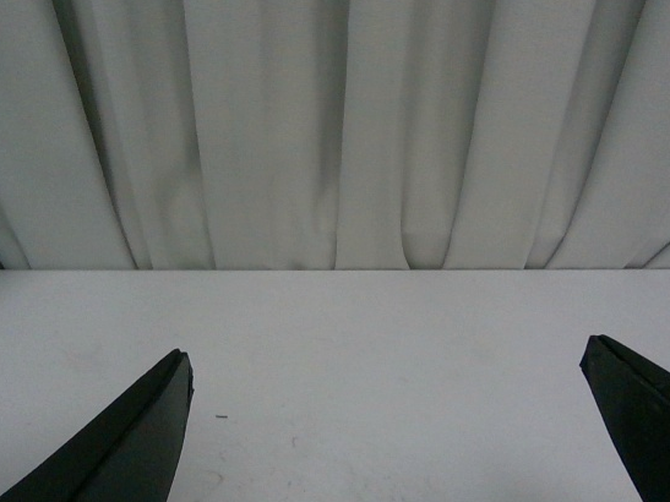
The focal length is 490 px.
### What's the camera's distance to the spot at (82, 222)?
54.7cm

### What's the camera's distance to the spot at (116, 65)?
43.4cm

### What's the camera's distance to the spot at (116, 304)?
53.6cm

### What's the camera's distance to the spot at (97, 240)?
56.4cm

